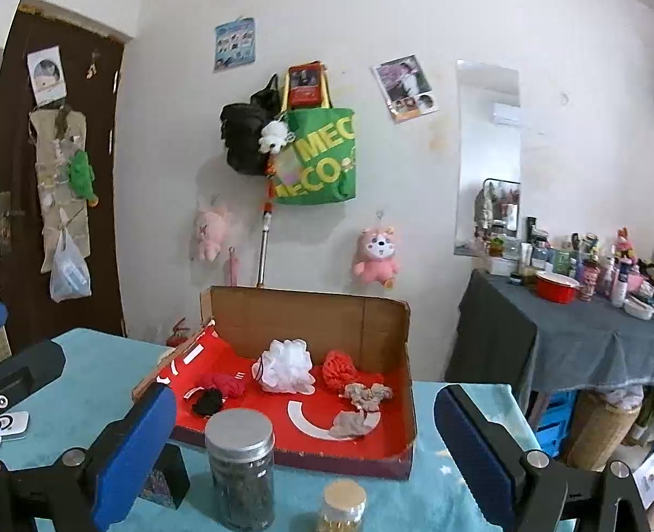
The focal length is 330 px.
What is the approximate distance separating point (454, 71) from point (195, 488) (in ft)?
5.301

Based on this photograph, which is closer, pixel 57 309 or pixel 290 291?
pixel 290 291

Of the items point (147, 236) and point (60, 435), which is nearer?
point (60, 435)

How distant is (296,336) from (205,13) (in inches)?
68.27

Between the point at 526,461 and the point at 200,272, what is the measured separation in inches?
65.68

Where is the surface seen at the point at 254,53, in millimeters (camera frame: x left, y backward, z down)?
(320, -1329, -1015)

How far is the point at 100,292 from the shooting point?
151.8 cm

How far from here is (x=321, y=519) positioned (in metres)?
0.224

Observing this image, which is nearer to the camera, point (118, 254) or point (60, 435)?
point (60, 435)

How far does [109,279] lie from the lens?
1.591 meters

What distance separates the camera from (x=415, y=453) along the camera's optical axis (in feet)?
1.227

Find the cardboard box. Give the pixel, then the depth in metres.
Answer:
[393,328], 0.556 metres

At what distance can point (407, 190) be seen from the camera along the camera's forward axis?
136.4 centimetres

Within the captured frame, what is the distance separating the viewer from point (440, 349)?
57.90 inches

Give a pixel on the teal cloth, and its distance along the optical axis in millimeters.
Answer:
(90,377), 477 millimeters

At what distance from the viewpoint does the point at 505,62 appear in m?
1.163

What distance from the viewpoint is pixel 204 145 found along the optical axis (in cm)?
145.6

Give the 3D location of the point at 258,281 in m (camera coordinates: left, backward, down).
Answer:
(0.289, -1.401, 0.065)

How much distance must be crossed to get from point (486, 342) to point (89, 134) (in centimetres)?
202.7
